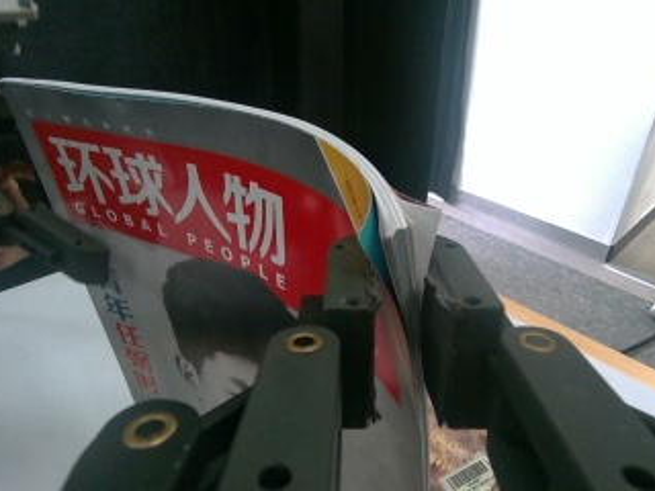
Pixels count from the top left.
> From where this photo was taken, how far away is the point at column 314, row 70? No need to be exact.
Roughly 141 cm.
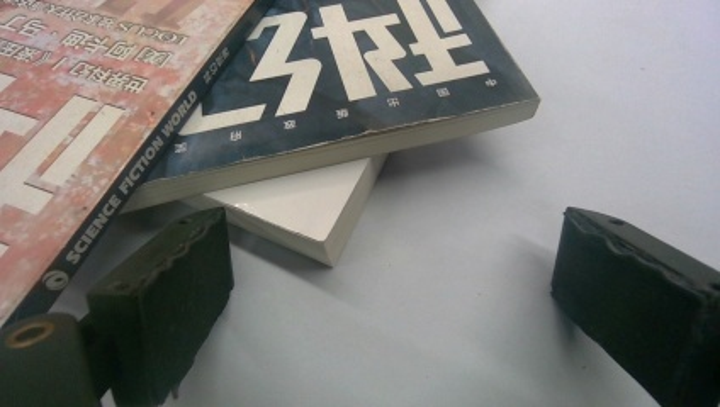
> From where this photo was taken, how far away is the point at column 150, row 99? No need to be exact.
Roughly 9 cm.
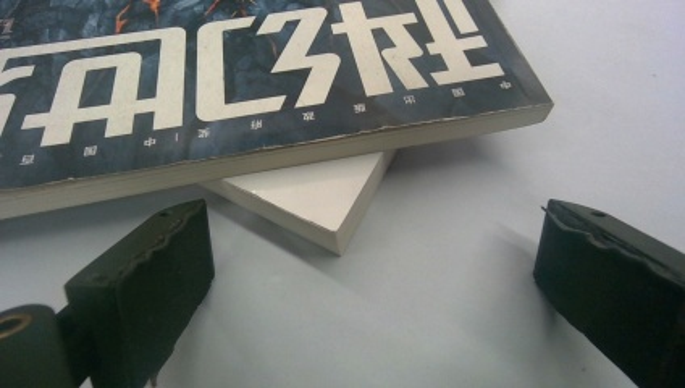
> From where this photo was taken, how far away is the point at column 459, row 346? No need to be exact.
Roughly 9 cm.
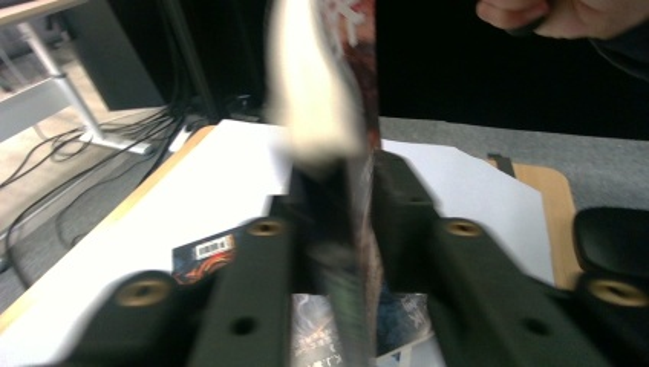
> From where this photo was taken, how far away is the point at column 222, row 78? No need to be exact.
Roughly 163 cm.
